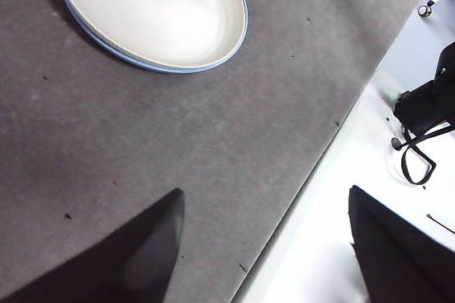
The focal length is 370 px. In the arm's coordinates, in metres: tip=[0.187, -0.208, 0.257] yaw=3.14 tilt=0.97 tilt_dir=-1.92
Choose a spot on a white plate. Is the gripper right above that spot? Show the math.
White plate: pixel (167, 10)
Spot straight below the gripper: (142, 278)
Gap right in the picture ≈ -0.020 m (as if seen from straight overhead; perspective puts the point's pixel right of the landing spot)
Gap up in the picture ≈ 0.273 m
Picture right, in the arm's axes = (cos(yaw), sin(yaw)) = (cos(3.14), sin(3.14)) = (-1.000, 0.002)
Picture up, in the arm's axes = (-sin(yaw), cos(yaw)) = (-0.002, -1.000)
Move = gap right * picture right + gap up * picture up = -0.020 * (-1.000, 0.002) + 0.273 * (-0.002, -1.000) = (0.019, -0.273) m
Target = tip + move = (0.187, -0.208) + (0.019, -0.273) = (0.206, -0.481) m
Length of the move = sqrt(0.019^2 + (-0.273)^2) = 0.274 m
Lined up (within 0.02 m)? 0.274 >= 0.02, so no
